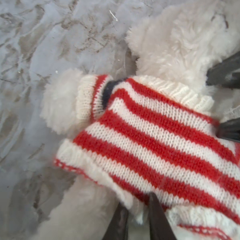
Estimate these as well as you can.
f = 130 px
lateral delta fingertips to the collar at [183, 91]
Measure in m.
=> Right: 0.035 metres
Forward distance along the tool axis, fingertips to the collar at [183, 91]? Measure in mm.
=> Approximately 39 millimetres
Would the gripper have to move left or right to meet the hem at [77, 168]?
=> Left
